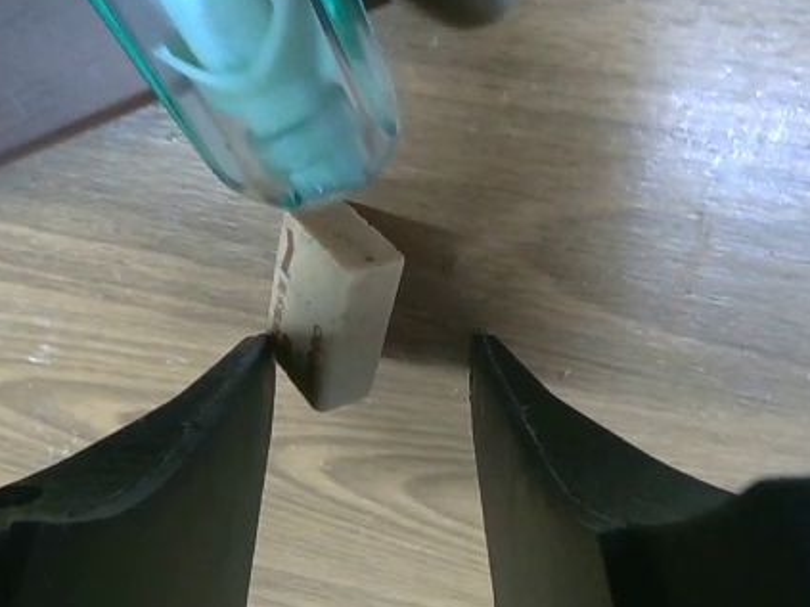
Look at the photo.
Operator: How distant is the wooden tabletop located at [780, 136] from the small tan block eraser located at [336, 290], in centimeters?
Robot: 7.6 cm
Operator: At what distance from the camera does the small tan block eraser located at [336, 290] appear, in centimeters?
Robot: 12.7 cm
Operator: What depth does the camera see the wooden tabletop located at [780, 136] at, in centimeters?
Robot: 12.0 cm
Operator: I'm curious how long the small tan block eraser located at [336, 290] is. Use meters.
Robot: 0.037 m
